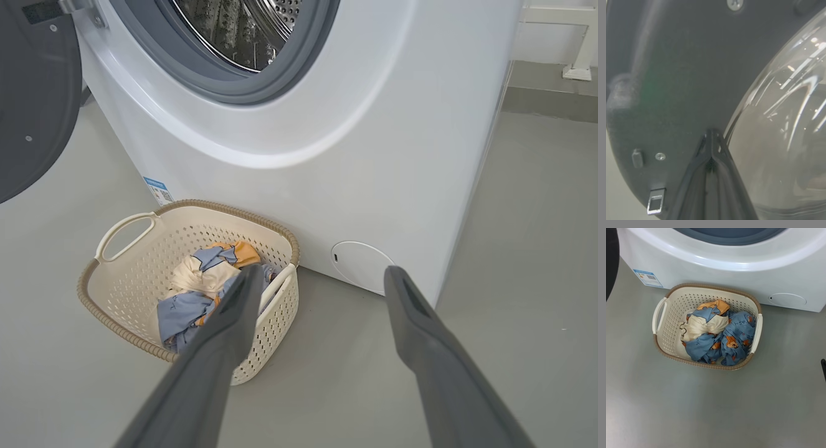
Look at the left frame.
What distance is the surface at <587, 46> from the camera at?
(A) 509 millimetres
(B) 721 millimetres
B
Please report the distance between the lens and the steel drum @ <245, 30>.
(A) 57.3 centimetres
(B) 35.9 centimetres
A
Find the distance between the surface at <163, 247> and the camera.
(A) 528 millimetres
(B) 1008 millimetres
A
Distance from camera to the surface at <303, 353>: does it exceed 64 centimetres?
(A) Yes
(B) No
B
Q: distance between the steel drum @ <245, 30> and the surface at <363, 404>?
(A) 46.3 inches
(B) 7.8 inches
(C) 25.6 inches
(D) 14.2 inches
C
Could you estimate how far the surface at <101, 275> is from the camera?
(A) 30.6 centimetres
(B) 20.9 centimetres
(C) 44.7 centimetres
C
